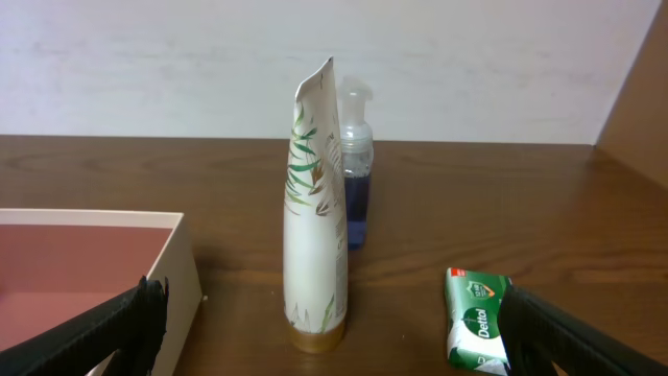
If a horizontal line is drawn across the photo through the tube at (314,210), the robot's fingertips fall below it.
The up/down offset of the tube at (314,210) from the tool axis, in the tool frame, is 2.5 centimetres down.
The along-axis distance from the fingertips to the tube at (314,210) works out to 10.4 centimetres.
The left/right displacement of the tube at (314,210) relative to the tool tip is 1.0 centimetres left.
